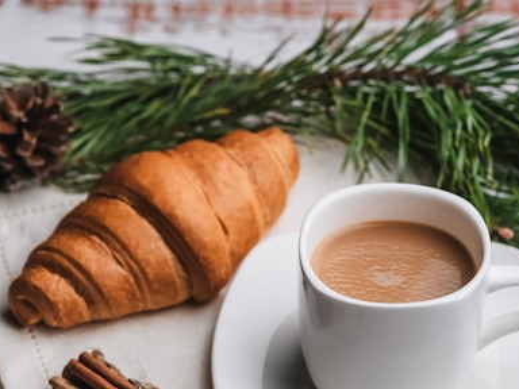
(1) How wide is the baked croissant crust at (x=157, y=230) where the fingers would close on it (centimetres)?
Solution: Somewhere near 7.2 cm.
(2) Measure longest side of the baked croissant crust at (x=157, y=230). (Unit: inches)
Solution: I'd say 5.8 in.
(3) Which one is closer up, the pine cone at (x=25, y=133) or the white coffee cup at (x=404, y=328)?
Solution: The white coffee cup, it seems.
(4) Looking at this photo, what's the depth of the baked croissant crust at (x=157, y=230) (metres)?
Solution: Close to 0.748 m.
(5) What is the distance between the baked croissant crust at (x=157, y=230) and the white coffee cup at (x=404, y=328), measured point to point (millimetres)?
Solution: Estimated: 145 mm.
